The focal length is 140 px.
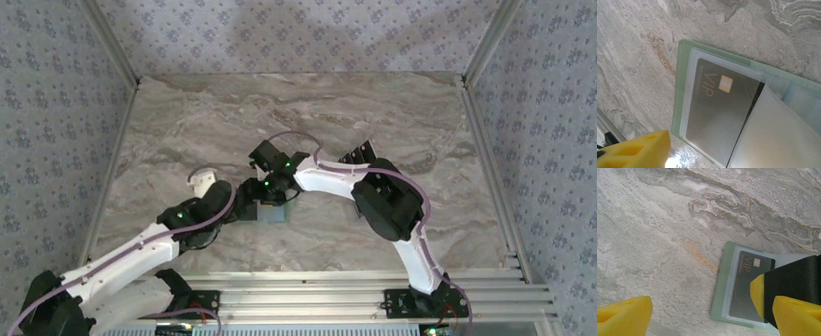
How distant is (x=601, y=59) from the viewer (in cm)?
24.1

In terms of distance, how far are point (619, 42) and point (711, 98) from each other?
0.533ft

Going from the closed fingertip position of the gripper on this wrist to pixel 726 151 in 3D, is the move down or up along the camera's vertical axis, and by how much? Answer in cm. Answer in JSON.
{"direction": "down", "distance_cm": 2.5}

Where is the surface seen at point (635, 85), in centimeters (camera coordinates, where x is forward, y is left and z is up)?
(19.1, 10.3, -0.2)

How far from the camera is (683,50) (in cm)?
12.2

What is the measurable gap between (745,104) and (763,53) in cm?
3.7

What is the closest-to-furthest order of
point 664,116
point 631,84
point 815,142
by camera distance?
point 815,142 → point 664,116 → point 631,84

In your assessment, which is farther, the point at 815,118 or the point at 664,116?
the point at 664,116

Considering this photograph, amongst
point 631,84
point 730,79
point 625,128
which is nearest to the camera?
point 730,79

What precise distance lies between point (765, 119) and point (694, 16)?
0.092 metres

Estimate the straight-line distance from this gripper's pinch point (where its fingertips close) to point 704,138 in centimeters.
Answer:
4.4

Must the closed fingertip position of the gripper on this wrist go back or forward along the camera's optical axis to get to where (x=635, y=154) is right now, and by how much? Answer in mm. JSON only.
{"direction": "back", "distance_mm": 20}

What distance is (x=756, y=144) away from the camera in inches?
3.25

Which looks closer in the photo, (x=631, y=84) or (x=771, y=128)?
(x=771, y=128)

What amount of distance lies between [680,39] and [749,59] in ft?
0.213

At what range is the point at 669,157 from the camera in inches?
7.35

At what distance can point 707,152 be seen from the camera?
0.450 ft

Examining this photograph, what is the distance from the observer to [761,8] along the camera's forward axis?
7.9 cm

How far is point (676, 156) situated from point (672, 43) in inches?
5.55

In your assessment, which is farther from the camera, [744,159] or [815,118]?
[744,159]

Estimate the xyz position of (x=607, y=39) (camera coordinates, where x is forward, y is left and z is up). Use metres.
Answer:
(0.206, 0.154, 0.068)

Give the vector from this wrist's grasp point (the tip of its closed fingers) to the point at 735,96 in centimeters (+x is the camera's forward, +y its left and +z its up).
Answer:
(0.7, -1.8, 2.7)

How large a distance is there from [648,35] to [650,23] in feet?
0.042

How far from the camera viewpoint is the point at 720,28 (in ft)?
0.319

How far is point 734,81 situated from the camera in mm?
98

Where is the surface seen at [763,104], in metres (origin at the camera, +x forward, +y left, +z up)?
(0.087, -0.035, -0.013)

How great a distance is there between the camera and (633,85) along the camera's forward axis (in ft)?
0.636
